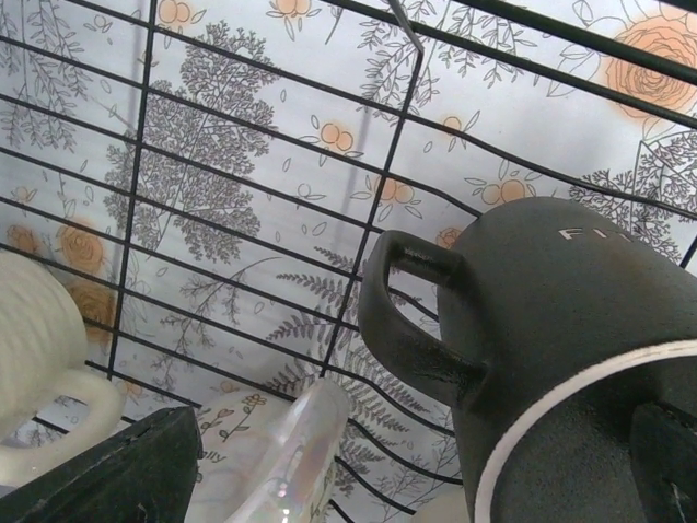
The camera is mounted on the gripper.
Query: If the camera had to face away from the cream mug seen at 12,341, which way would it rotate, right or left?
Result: right
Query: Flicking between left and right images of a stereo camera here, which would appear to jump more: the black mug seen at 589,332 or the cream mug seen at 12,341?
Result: the black mug
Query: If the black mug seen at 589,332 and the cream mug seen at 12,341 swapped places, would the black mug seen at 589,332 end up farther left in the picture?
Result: yes
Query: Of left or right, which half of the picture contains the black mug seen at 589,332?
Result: right
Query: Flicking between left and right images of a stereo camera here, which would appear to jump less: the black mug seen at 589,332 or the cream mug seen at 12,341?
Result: the cream mug
